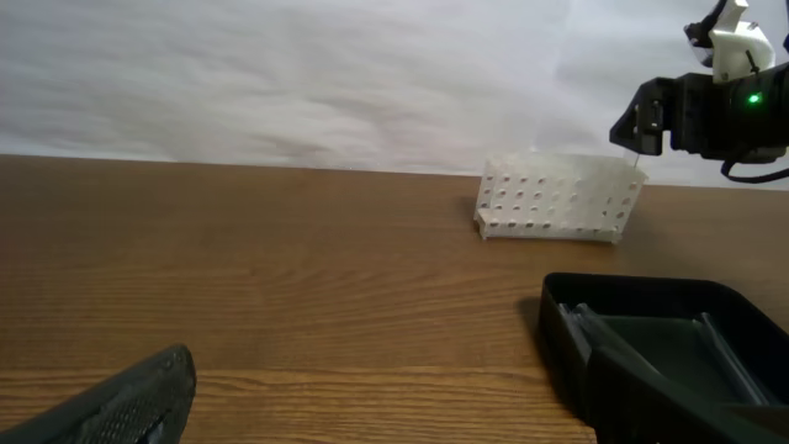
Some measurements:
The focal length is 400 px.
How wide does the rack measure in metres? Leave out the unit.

0.10

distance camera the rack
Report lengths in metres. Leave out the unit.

0.47

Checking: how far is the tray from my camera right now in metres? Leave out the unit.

0.37

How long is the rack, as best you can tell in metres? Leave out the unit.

0.19

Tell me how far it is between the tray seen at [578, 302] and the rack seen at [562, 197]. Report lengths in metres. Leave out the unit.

0.14

